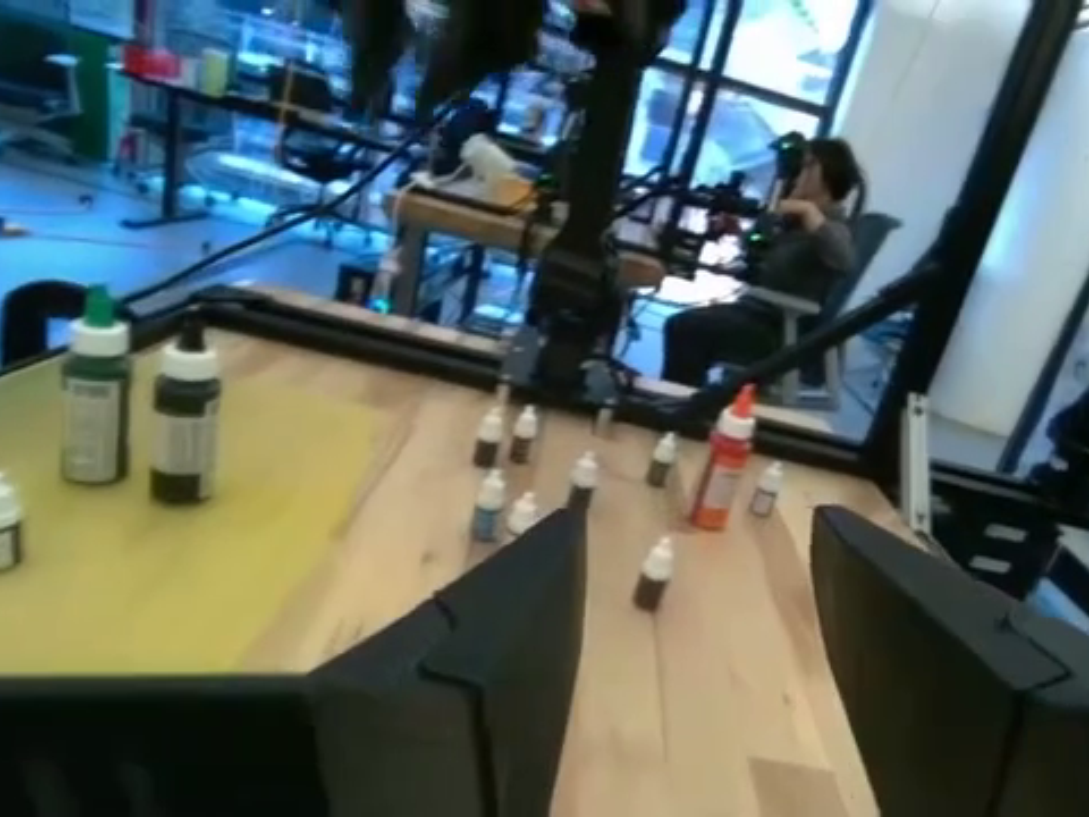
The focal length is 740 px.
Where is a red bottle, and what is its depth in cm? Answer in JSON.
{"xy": [731, 441], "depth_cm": 58.1}
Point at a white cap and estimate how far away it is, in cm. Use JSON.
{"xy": [661, 557], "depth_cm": 46.6}
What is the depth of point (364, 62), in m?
0.33
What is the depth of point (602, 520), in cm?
57.1
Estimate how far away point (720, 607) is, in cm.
50.0
